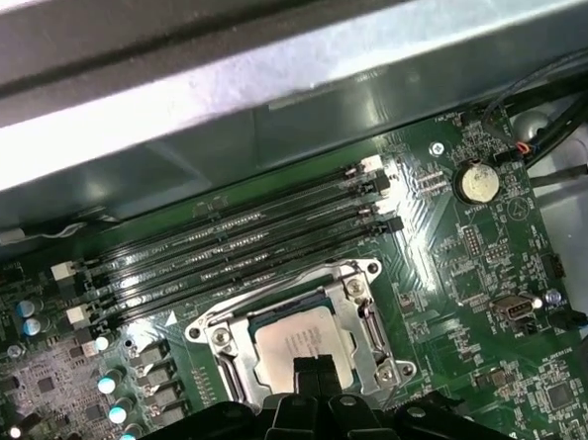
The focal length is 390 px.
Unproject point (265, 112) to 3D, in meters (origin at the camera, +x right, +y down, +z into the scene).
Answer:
(-0.007, -0.025, 0.092)

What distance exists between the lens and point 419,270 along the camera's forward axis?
0.202 m

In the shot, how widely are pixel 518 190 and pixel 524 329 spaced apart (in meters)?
0.073

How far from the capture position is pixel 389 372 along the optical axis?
19.4 cm

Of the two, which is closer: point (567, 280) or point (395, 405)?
point (395, 405)

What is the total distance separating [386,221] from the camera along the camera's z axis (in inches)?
7.43

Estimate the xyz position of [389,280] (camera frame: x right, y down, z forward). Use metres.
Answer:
(0.049, 0.031, 0.201)

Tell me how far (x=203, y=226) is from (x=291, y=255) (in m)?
0.045

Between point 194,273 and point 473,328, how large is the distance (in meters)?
0.146

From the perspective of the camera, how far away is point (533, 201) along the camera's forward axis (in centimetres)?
20.8

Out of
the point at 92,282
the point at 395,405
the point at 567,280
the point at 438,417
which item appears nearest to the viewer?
the point at 438,417

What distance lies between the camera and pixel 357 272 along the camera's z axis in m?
0.195

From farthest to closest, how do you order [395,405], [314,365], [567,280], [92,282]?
[567,280] > [395,405] > [92,282] > [314,365]

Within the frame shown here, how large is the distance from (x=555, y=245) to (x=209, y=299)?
0.195 metres

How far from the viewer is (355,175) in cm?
19.1

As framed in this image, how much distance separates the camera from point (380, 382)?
0.640 feet

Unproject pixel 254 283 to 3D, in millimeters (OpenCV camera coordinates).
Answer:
(-19, 31, 194)

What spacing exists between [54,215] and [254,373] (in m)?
0.113

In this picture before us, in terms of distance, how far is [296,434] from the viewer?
0.289 feet

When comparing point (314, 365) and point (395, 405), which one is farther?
point (395, 405)

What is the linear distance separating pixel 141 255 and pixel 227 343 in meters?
0.059

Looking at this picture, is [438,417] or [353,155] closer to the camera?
[438,417]

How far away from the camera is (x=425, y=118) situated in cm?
19.7
